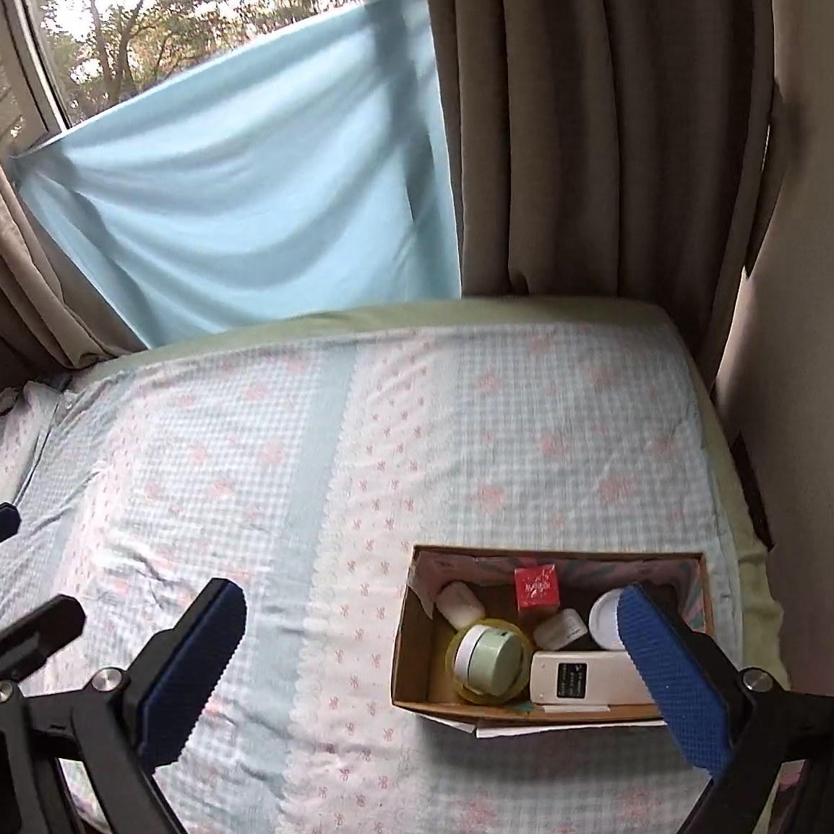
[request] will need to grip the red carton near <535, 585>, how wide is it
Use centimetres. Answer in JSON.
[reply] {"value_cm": 4.3}
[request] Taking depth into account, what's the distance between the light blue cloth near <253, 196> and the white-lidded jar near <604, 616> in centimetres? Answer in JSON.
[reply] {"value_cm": 108.4}
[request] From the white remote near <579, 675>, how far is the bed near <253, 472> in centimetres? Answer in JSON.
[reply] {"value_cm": 56.7}
